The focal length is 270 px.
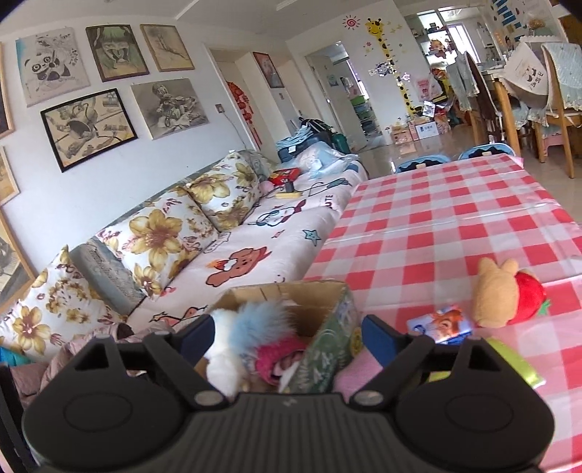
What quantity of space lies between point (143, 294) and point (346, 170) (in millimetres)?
1326

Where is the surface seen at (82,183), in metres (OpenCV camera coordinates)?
(-1.041, -0.359, 1.036)

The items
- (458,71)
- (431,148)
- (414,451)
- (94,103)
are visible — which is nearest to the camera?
(414,451)

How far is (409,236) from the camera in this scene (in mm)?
519

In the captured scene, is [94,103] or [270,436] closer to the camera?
[270,436]

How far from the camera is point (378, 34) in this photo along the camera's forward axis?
9.394 ft

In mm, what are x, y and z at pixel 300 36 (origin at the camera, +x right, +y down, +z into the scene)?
(163, -3452, 3257)

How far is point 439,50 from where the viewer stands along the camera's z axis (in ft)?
10.001

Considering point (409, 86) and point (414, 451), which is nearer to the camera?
point (414, 451)

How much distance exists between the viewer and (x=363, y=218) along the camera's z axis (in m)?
0.695

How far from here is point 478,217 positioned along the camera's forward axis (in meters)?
0.456

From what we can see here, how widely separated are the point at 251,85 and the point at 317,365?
3.237 metres

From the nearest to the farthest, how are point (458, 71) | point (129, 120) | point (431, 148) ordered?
point (129, 120), point (458, 71), point (431, 148)

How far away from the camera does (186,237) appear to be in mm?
1169

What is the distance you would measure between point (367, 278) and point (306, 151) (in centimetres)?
159.7

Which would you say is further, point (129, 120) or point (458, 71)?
point (458, 71)

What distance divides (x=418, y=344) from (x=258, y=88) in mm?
3284

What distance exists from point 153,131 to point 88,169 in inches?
20.43

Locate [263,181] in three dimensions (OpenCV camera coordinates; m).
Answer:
(-0.204, -0.568, 2.022)

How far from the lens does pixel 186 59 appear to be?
167.1 cm

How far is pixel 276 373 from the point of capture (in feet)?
0.985

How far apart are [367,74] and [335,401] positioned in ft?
14.555

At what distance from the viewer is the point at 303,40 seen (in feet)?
10.825
